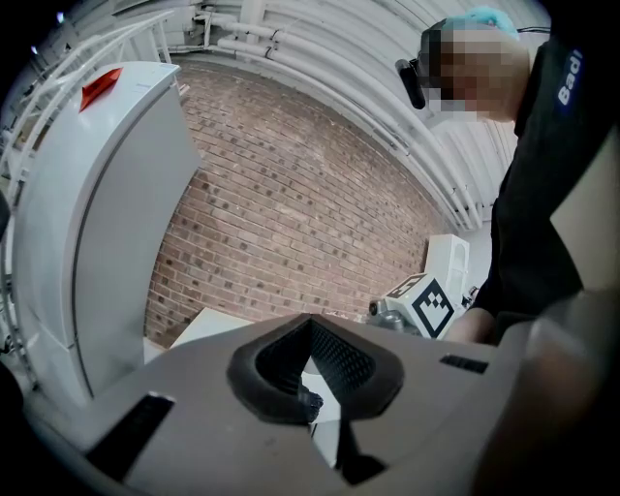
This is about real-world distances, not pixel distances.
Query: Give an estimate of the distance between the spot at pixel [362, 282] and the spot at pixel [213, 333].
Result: 101.7 cm
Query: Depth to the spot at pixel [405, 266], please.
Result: 130.2 cm
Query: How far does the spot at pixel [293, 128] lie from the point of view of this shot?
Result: 91.8 cm
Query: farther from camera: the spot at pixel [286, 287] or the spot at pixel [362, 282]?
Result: the spot at pixel [362, 282]
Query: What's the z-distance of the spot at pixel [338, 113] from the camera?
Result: 109.5 cm
